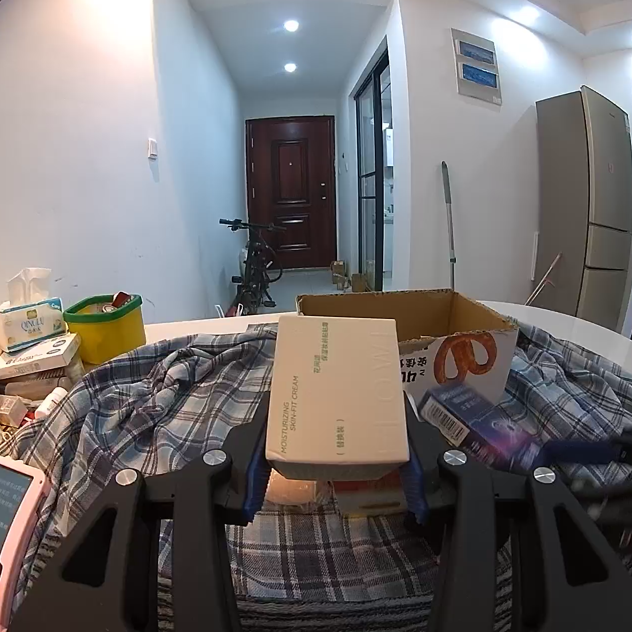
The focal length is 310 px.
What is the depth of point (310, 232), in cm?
410.6
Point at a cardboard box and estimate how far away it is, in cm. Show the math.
Location: (335, 413)
Opposite edges: (270, 396), (403, 402)
Size in the image = sqrt((403 - 270)^2 + (402 - 396)^2) = 133 px
True size ≈ 4.0 cm
Depth = focal length * true size / size in the image = 310 * 4.0 / 133 = 9.3 cm
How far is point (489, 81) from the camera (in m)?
1.274
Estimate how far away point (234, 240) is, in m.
2.987
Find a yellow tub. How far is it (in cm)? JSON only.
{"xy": [113, 334], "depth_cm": 37.1}
